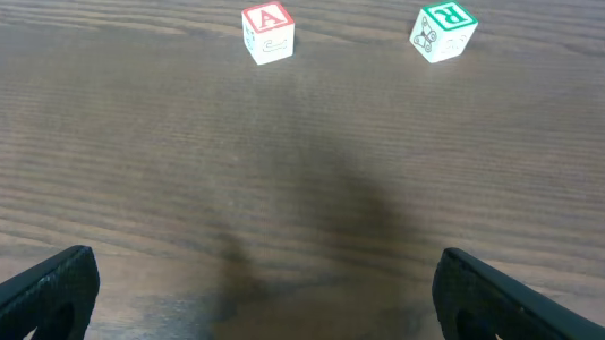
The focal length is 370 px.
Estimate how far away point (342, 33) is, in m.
0.296
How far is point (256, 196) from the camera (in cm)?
21.5
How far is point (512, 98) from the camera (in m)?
0.255
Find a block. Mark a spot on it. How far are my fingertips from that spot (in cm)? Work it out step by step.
Where the fingertips would meet: at (258, 266), depth: about 9.5 cm
Block: at (267, 23), depth: about 25.8 cm
Forward = object depth - fingertip depth = 25.8 - 9.5 = 16.3 cm
Right of the fingertips: about 0.5 cm
Down from the fingertips: about -11.3 cm
Straight-line distance = sqrt(forward^2 + right^2 + down^2) = sqrt(16.3^2 + 0.5^2 + (-11.3)^2) = 19.8 cm
